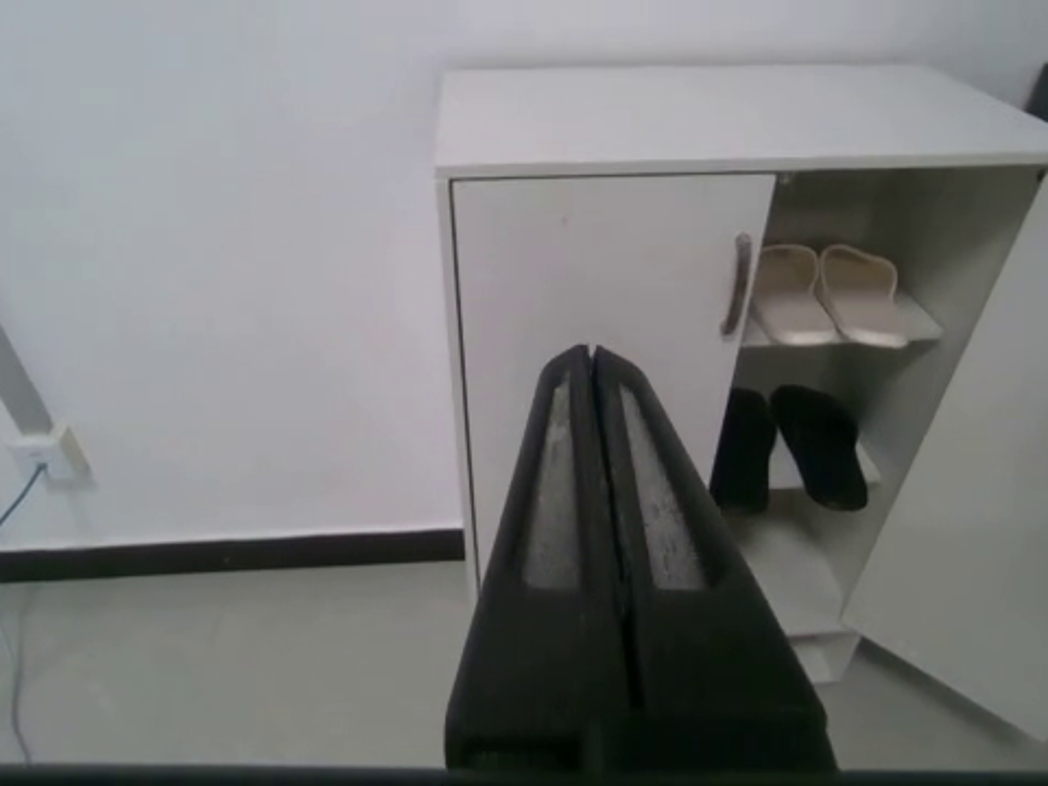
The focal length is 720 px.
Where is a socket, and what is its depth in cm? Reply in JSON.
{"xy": [51, 448], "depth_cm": 98.7}
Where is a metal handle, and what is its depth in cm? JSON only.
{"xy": [741, 241], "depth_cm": 57.5}
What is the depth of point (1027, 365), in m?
0.666
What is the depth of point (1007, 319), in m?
0.654
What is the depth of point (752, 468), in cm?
87.5
